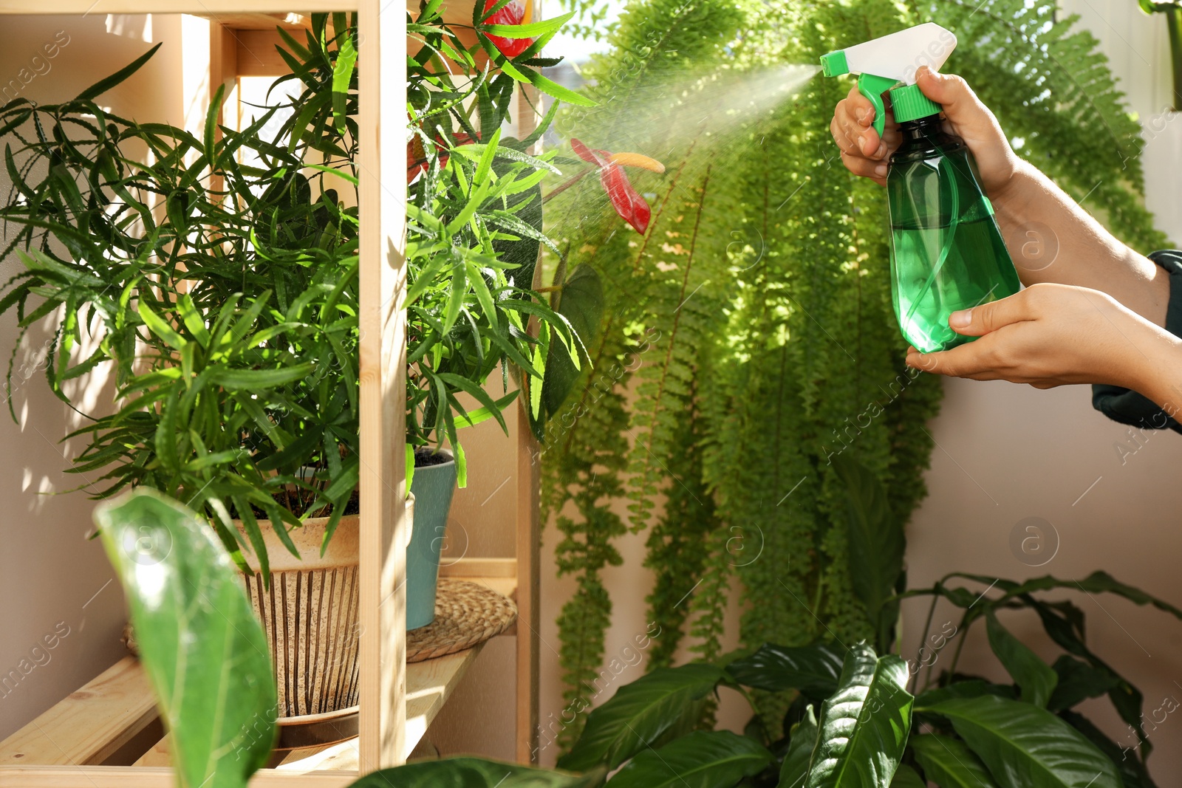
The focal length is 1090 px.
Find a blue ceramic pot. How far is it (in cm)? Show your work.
Location: (427, 539)
Edge pixels: (415, 628), (437, 464)
Apparent size = √((437 - 415)² + (628 - 464)²) = 165 px
True size ≈ 12.5 cm
Distance from the camera = focal length · true size / apparent size = 1090 · 12.5 / 165 = 82.6 cm
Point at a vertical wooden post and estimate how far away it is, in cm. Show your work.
Location: (529, 526)
Edge pixels: (529, 762), (535, 0)
Apparent size = √((535 - 529)² + (762 - 0)²) = 762 px
True size ≈ 73.4 cm
Distance from the camera = focal length · true size / apparent size = 1090 · 73.4 / 762 = 105.0 cm
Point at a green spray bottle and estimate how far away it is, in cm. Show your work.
Location: (929, 193)
Edge pixels: (892, 35), (962, 342)
Apparent size = √((962 - 892)² + (342 - 35)²) = 315 px
True size ≈ 22.2 cm
Distance from the camera = focal length · true size / apparent size = 1090 · 22.2 / 315 = 76.8 cm
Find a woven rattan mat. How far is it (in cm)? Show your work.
Location: (460, 620)
Edge pixels: (407, 649), (504, 597)
Apparent size = √((504 - 407)² + (649 - 597)²) = 110 px
True size ≈ 9.4 cm
Distance from the camera = focal length · true size / apparent size = 1090 · 9.4 / 110 = 93.1 cm
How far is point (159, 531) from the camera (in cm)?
30.8
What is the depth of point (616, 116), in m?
1.096
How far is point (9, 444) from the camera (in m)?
0.712
